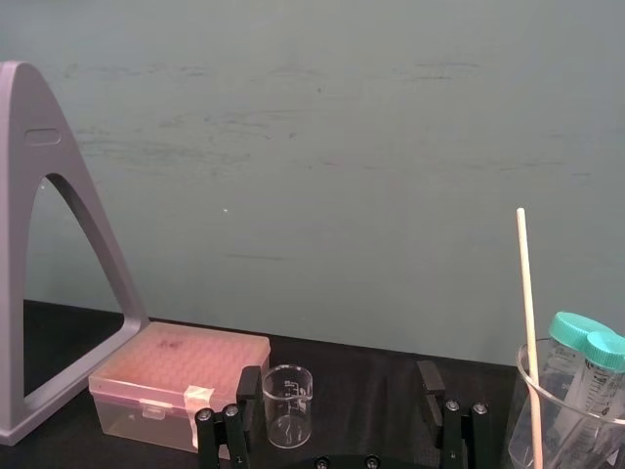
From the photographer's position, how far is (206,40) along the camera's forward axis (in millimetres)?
606

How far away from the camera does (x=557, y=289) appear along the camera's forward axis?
0.620m

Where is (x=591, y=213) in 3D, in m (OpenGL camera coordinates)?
(0.413, 0.041, -0.573)

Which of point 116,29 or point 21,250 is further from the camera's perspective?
point 116,29

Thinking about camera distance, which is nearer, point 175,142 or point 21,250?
point 21,250

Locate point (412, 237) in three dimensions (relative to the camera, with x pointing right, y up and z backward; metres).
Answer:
(0.161, 0.005, -0.642)

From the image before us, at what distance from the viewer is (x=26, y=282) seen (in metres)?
0.853

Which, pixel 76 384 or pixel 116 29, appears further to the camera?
pixel 116 29

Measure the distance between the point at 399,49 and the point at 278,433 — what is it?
522 mm

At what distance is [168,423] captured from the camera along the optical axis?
27.5 cm

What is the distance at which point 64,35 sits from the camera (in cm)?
65.2

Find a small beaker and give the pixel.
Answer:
[289, 403]

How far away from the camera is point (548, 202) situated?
581 millimetres

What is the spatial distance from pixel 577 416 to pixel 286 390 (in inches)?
7.71

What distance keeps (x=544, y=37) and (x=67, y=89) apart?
2.539ft

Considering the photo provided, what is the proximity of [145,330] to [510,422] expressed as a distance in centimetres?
30.1

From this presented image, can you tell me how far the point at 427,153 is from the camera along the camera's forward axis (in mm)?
594

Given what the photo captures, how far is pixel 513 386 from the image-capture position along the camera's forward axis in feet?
1.159
